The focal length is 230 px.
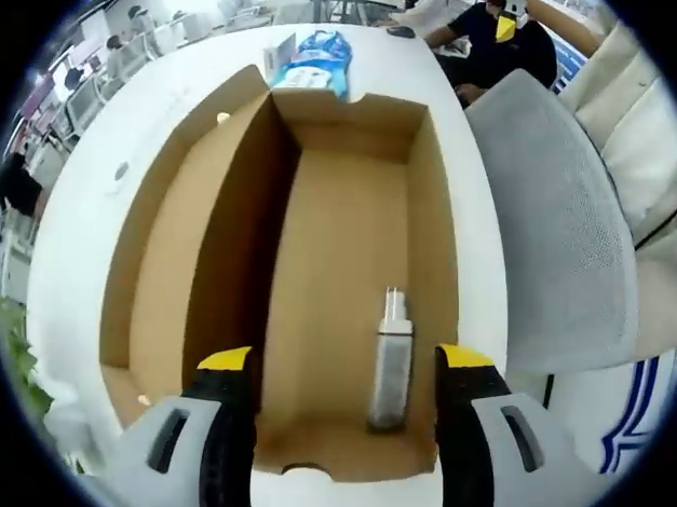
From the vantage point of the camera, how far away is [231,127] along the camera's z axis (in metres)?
0.17

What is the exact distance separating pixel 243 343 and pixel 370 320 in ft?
0.37

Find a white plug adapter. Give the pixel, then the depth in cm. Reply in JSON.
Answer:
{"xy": [390, 365], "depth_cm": 15.5}

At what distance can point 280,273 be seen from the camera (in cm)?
20.4

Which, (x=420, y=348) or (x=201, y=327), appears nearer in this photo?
(x=201, y=327)

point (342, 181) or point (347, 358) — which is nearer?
point (347, 358)

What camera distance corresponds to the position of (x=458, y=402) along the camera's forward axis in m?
0.06

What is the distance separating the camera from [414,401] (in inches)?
5.38

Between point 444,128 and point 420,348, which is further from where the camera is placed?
point 444,128

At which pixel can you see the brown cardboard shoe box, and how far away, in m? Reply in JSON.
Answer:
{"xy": [349, 251], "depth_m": 0.214}

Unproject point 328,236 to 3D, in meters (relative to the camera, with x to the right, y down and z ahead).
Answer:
(-0.009, -0.016, 0.217)

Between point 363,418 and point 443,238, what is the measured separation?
6.51 inches

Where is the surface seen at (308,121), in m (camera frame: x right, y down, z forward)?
(-0.032, -0.136, 0.205)

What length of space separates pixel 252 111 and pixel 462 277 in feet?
0.85

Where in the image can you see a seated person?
(490, 33)

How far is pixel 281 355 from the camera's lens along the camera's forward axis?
7.10 inches

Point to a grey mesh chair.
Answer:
(565, 230)

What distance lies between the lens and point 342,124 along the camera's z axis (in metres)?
0.21

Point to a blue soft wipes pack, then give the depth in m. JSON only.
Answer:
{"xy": [313, 59], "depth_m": 0.282}

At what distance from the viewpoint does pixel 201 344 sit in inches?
4.57

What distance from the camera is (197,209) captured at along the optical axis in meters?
0.14

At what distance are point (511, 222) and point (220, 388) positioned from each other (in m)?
0.35
